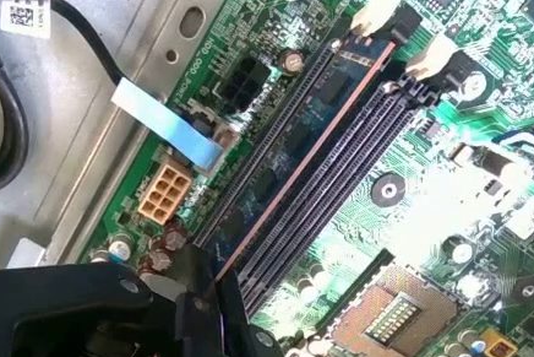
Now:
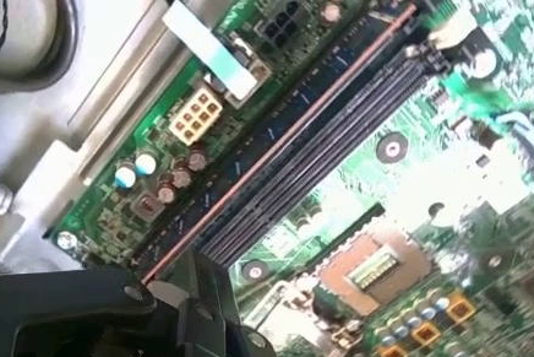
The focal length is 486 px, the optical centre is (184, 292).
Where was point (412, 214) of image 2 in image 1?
[424, 255]
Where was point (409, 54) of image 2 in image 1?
[387, 90]
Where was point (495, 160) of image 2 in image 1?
[507, 184]
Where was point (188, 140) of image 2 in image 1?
[160, 219]
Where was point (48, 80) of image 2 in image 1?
[4, 178]
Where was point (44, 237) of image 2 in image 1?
hidden
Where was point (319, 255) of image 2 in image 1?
[328, 315]
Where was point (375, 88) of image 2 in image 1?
[357, 132]
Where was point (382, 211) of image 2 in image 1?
[391, 258]
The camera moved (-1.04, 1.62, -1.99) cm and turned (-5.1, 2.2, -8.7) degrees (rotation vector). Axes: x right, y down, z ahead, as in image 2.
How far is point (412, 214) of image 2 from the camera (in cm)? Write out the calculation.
In image 1: (424, 255)
Lens distortion: small
With the camera's turn undone = (424, 255) rotated by (5.1, -2.2, 8.7) degrees = (409, 247)
Shift in y = 247 - 214 = 33 px
Pixels from centre = 247 - 292 = -45 px
Depth = (focal length * move down - pixels from centre * move ahead) / shift = (486 * 1.62 - (-45) * (-1.99)) / 33 = (787.32 - 89.55) / 33 = 697.77 / 33 = 21.1 cm
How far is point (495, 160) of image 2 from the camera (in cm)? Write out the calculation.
In image 1: (507, 184)
Lens distortion: small
With the camera's turn undone = (507, 184) rotated by (5.1, -2.2, 8.7) degrees = (502, 190)
Shift in y = 190 - 160 = 30 px
Pixels from centre = 190 - 292 = -102 px
Depth = (focal length * move down - pixels from centre * move ahead) / shift = (486 * 1.62 - (-102) * (-1.99)) / 30 = (787.32 - 202.98) / 30 = 584.34 / 30 = 19.5 cm
